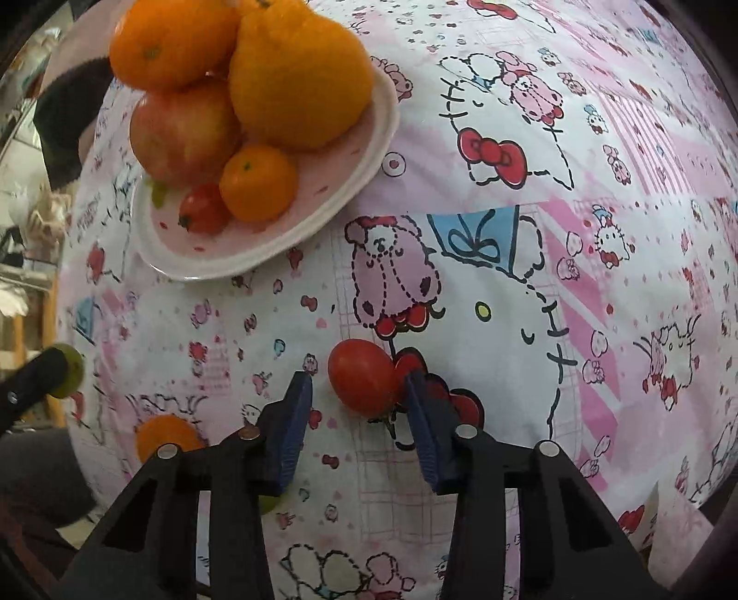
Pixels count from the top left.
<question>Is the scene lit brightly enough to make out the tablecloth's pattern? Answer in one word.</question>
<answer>Yes</answer>
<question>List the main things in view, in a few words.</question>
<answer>Gripper fingers, plate, assorted fruit, patterned tablecloth</answer>
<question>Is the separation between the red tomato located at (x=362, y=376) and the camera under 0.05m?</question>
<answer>no</answer>
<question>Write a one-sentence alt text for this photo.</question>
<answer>A dark two-fingered gripper reaches toward a small red fruit on a cartoon-patterned tablecloth, with a plate of fruit nearby.</answer>
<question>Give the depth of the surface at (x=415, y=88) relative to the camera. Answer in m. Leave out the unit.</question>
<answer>0.146</answer>
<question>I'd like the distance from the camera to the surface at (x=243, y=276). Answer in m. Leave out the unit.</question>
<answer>0.153</answer>
